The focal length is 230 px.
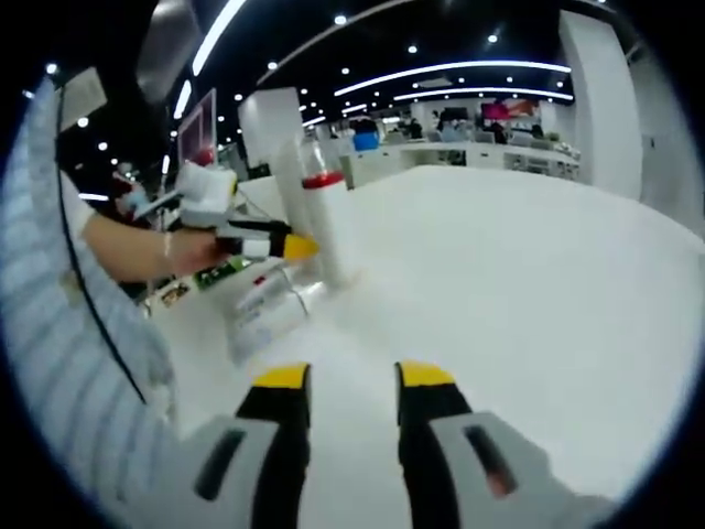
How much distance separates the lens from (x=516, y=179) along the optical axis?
615 millimetres

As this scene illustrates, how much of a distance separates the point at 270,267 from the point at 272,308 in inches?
6.35

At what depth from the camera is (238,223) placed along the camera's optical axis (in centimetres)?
28.3

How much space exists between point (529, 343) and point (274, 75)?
506.9 centimetres

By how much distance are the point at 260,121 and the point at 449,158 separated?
3575 millimetres

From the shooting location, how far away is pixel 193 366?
189mm

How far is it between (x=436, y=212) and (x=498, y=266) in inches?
8.48

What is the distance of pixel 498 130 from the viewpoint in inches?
115.23

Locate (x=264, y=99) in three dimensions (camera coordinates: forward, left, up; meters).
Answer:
(3.525, 1.788, 3.276)

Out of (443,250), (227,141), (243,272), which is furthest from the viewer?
(227,141)

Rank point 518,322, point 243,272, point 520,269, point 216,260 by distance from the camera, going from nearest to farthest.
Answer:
point 518,322, point 520,269, point 216,260, point 243,272

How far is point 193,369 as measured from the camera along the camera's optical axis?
7.27 inches

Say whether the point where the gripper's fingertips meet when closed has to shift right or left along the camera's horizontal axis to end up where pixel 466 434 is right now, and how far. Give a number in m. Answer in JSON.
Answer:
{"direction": "right", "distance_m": 0.022}

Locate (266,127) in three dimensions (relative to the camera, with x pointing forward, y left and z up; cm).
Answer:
(376.6, 174.4, 268.9)

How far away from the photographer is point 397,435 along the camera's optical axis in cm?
11.6

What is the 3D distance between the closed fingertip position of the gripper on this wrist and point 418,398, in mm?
55

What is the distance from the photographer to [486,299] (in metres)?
0.206

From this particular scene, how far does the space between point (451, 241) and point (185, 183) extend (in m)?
0.358

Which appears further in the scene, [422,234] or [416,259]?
[422,234]

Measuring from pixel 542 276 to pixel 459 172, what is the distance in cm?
69.0

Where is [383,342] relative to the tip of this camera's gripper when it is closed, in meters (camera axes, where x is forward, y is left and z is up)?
(0.064, -0.015, -0.014)

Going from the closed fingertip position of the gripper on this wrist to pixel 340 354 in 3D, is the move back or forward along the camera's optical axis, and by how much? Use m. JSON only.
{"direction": "forward", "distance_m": 0.060}

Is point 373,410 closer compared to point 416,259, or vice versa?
point 373,410

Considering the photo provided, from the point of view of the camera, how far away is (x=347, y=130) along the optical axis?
5.098 meters

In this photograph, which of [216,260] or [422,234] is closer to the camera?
[216,260]

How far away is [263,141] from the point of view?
3.845 meters

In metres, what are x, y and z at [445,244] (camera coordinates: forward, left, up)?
(0.319, -0.134, 0.027)
